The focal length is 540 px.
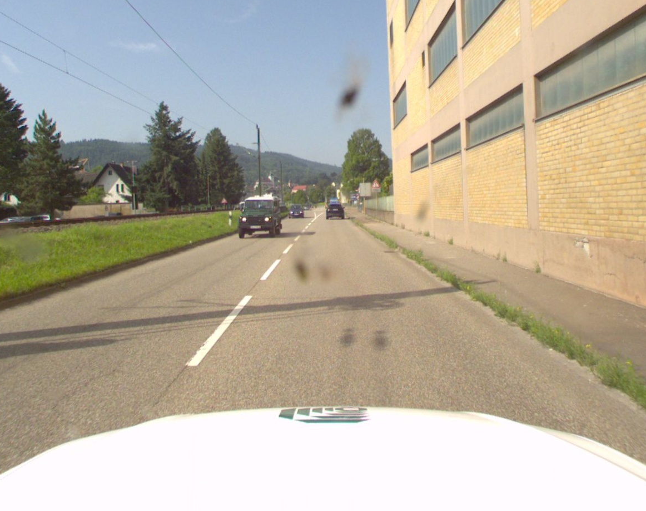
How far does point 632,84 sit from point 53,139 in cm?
5151

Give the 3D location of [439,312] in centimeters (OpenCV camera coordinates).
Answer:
(162, 75, 764)

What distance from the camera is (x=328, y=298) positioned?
8.84m

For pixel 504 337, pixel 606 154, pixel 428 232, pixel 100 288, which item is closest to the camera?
pixel 504 337

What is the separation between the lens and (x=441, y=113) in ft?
61.1

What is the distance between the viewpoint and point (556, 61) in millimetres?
9176

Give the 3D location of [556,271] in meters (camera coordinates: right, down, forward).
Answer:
(4.17, 0.25, 9.81)

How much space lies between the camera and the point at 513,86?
11.3 metres

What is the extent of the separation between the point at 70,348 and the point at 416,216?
20794 millimetres

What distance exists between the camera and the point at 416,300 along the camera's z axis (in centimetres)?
860

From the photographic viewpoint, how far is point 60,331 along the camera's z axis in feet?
22.3

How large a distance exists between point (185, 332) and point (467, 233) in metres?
11.2

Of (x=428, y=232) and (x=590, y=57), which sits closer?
(x=590, y=57)

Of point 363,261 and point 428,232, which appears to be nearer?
point 363,261

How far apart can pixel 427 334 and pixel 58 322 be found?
494 centimetres

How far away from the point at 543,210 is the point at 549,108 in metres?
1.86

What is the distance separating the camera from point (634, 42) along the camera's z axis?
7009 millimetres

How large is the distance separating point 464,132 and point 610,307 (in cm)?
949

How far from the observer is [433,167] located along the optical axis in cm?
2054

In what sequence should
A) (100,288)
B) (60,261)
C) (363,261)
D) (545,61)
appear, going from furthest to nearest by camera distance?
(363,261)
(60,261)
(100,288)
(545,61)

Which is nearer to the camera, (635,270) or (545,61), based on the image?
(635,270)

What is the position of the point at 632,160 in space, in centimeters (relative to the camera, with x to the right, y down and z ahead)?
(408, -125, 708)

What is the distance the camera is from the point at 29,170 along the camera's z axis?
46.7 metres
